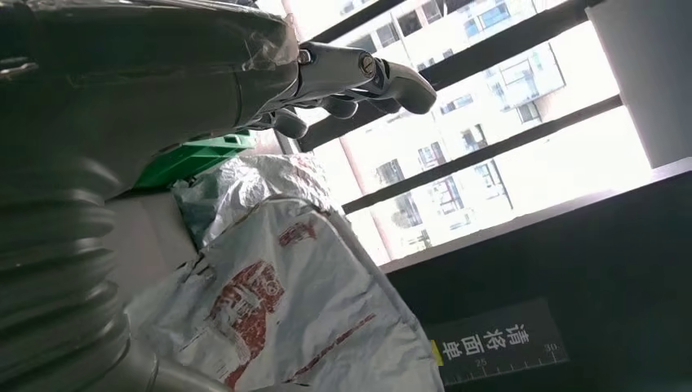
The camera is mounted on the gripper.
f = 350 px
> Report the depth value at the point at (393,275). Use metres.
roughly 0.283 metres
